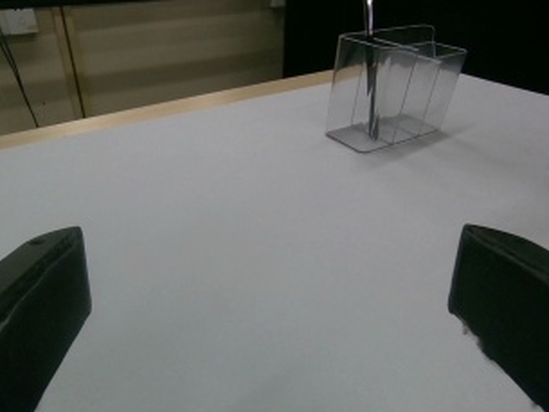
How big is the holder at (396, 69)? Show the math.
Real size ≈ 12.8 cm
Edge pixels: (387, 145), (405, 27)
Apparent size = √((405 - 387)² + (145 - 27)²) = 119 px
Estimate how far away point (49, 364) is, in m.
0.072
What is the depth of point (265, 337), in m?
0.208
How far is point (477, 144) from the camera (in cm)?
40.5
